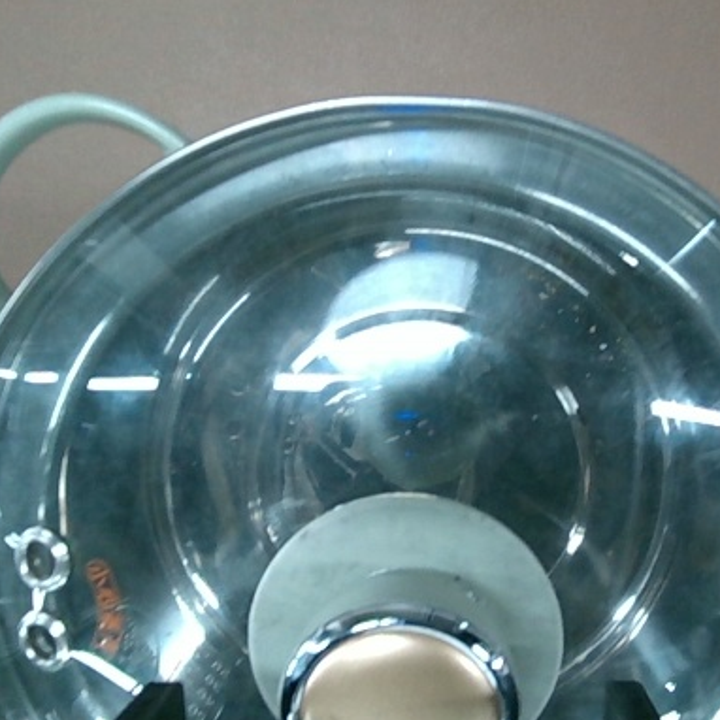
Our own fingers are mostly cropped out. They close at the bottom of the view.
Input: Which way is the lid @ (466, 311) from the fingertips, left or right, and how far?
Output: Just about 0.017 meters right.
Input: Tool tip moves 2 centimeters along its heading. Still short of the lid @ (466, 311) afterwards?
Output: yes
